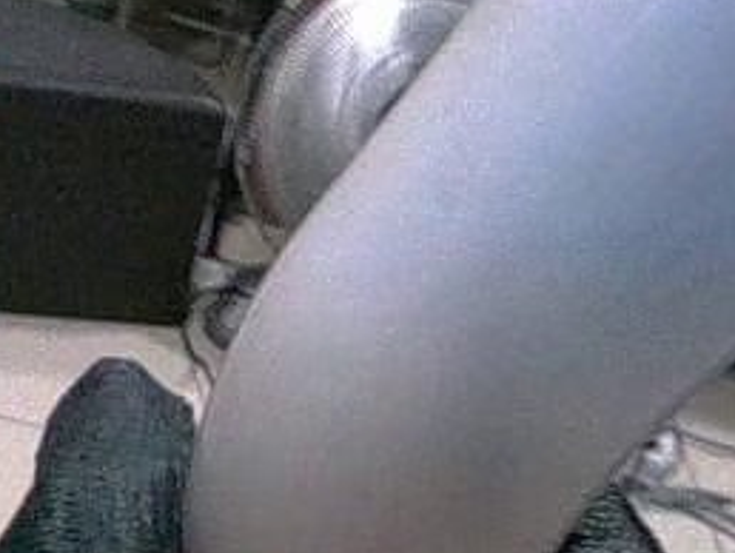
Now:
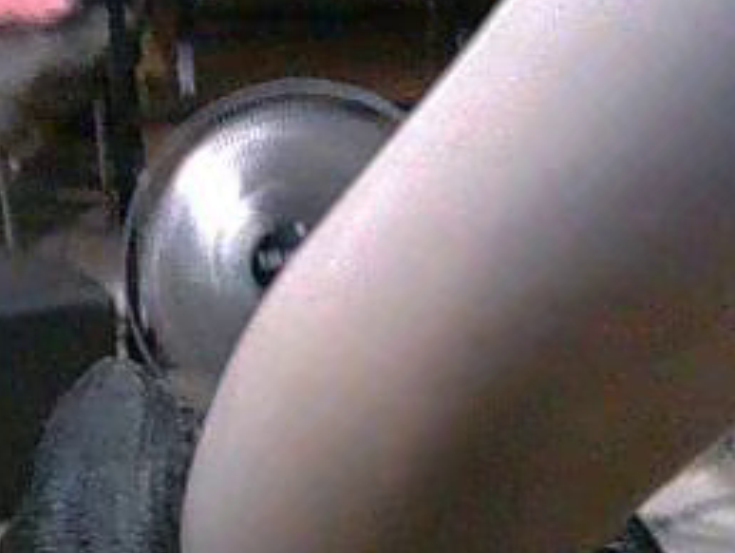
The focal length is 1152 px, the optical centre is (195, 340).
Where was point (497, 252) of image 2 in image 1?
moved
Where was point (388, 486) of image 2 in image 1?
moved
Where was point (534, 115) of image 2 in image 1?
moved
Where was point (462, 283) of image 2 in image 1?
moved
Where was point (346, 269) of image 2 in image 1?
moved
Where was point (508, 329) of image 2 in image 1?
moved
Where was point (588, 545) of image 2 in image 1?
on the gripper
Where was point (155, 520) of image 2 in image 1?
on the gripper
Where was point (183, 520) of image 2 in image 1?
on the gripper
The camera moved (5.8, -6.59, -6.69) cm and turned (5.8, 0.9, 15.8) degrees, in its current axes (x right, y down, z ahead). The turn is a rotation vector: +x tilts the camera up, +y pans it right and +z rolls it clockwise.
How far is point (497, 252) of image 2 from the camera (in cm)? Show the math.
Same point in image 1: it moved, so can't triangulate
Estimated depth ~ 5.7 cm
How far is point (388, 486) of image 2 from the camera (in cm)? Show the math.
Same point in image 1: it moved, so can't triangulate
Estimated depth ~ 5.9 cm
